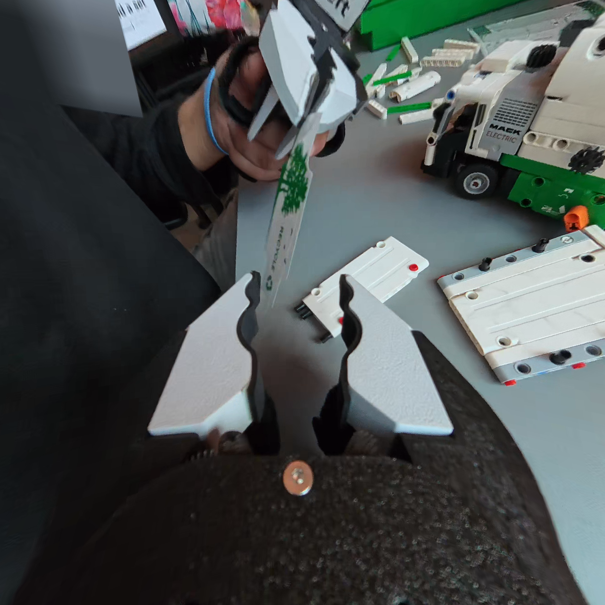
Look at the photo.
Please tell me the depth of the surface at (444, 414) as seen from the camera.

6.5 cm

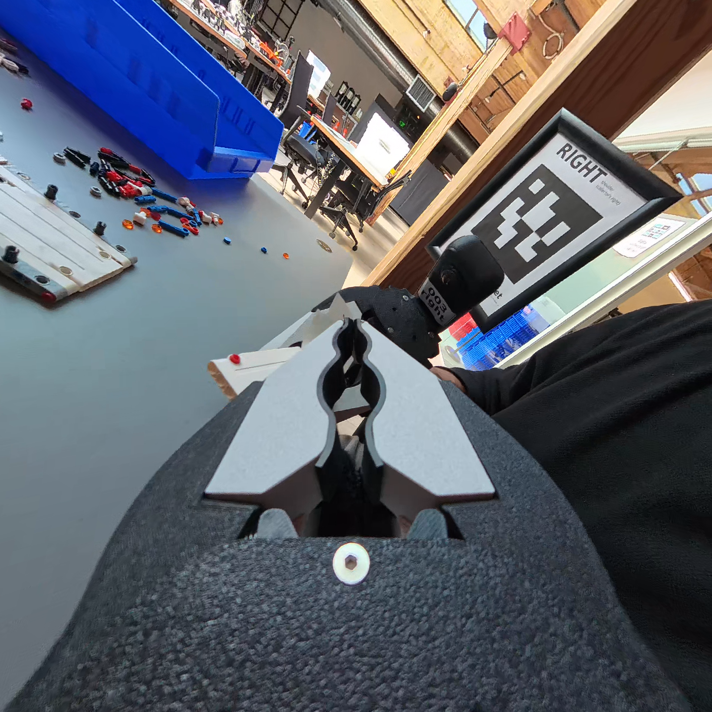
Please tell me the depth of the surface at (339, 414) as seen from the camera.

20.4 cm

